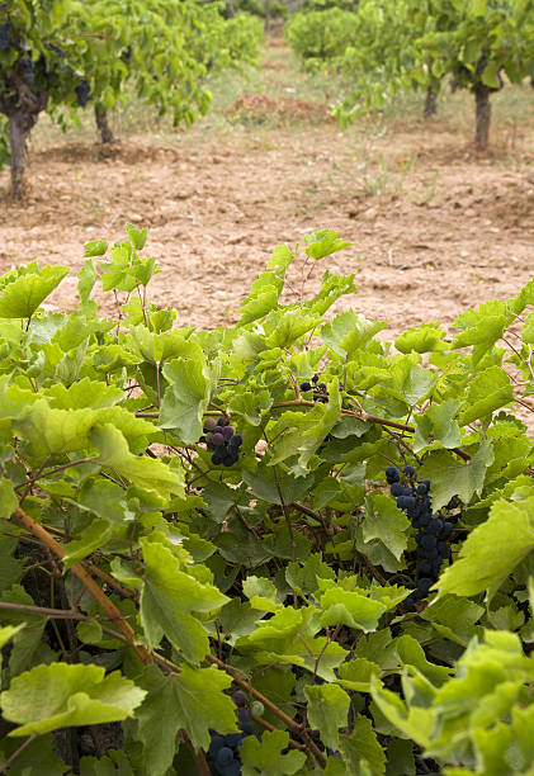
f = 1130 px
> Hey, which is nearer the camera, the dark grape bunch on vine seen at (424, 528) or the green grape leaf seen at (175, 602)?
The green grape leaf
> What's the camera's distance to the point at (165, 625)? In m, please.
Approx. 1.098 meters
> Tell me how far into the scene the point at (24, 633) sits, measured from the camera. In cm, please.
Approx. 114.9 centimeters
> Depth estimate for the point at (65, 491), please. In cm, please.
Approx. 120.5 centimeters
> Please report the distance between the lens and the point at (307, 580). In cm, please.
Approx. 136.4 centimeters
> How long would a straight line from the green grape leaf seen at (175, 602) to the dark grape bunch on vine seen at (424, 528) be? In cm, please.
Approx. 40.5 centimeters
